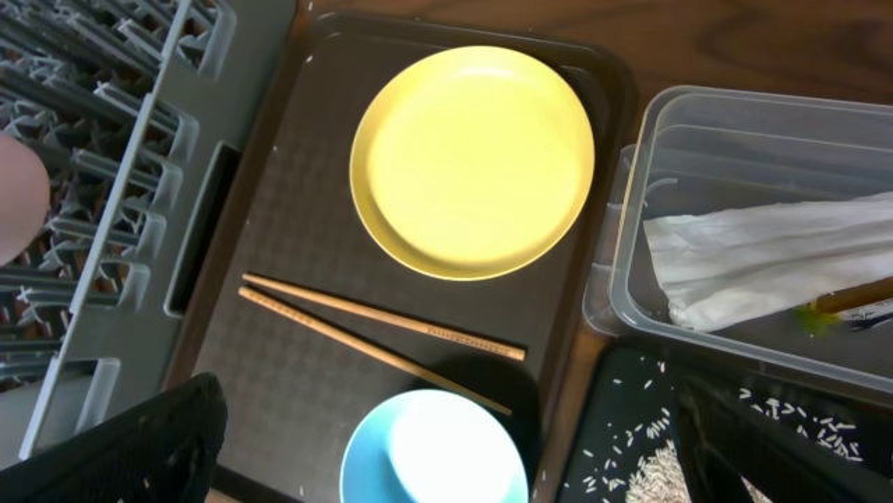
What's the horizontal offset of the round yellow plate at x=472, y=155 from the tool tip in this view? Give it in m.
0.022 m right
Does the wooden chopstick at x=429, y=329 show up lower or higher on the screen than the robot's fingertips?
higher
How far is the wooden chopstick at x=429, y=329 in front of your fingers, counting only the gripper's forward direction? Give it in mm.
217 mm
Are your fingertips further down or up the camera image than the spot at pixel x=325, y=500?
up
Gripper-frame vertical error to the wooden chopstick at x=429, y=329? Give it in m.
0.127 m down
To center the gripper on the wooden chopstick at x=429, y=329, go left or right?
left
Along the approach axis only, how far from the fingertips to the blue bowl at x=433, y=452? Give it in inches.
6.3 in
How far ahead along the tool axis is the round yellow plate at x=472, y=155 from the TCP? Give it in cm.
28.8 cm
